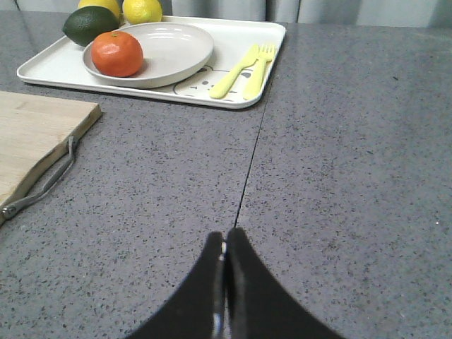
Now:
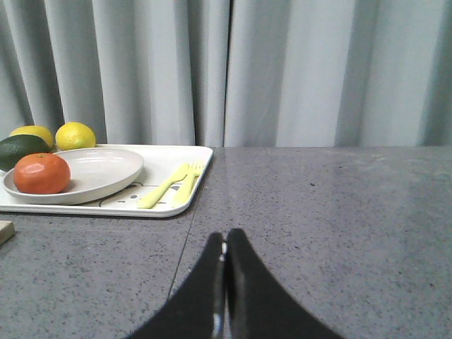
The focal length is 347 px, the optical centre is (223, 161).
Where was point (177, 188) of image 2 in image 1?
[248, 75]
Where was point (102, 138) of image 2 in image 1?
[166, 6]
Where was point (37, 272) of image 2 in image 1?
[128, 156]
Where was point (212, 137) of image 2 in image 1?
[285, 10]
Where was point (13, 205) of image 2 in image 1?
[96, 86]
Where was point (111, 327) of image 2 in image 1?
[196, 212]
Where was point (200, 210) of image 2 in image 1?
[271, 103]
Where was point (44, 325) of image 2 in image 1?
[142, 206]
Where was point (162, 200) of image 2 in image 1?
[233, 88]
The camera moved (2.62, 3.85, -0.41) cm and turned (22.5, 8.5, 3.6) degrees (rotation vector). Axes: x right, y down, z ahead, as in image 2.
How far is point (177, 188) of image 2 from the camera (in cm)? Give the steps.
In image 1: (248, 75)
Lens distortion: small
Without the rotation = (248, 75) rotated by (-22.5, -8.5, -3.6) degrees = (195, 214)
Parallax in y = 214 - 188 = 26 px
Pixels from centre = 214 - 161 = 53 px
Depth = (focal length * move down - pixels from centre * move ahead) / parallax = (347 * 3.85 - 53 * (-0.41)) / 26 = (1335.95 - (-21.73)) / 26 = 1357.68 / 26 = 52.2 cm
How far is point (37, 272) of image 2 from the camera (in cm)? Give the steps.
In image 1: (128, 156)
Lens distortion: small
Without the rotation = (128, 156) rotated by (-22.5, -8.5, -3.6) degrees = (63, 312)
Parallax in y = 312 - 272 = 40 px
Pixels from centre = 312 - 161 = 151 px
Depth = (focal length * move down - pixels from centre * move ahead) / parallax = (347 * 3.85 - 151 * (-0.41)) / 40 = (1335.95 - (-61.91)) / 40 = 1397.86 / 40 = 34.9 cm
